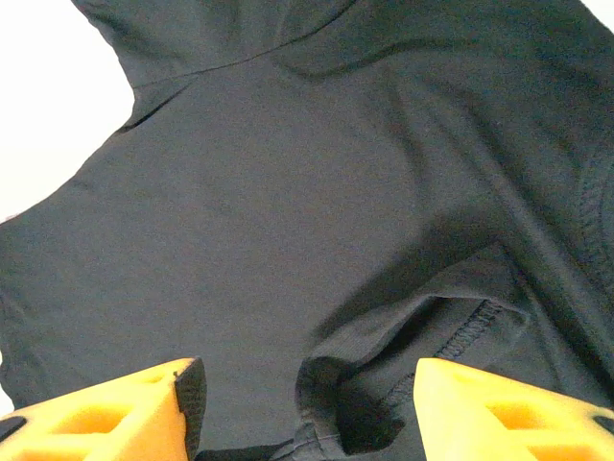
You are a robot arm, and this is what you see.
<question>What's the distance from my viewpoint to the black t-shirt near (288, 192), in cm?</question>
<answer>19.8</answer>
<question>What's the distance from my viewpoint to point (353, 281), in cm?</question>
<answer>19.1</answer>
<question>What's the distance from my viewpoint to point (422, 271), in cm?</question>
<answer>17.4</answer>
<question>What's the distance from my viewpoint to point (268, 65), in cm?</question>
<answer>18.8</answer>
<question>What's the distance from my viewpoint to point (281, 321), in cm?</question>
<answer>21.8</answer>
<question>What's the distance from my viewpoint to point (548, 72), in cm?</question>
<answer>13.7</answer>
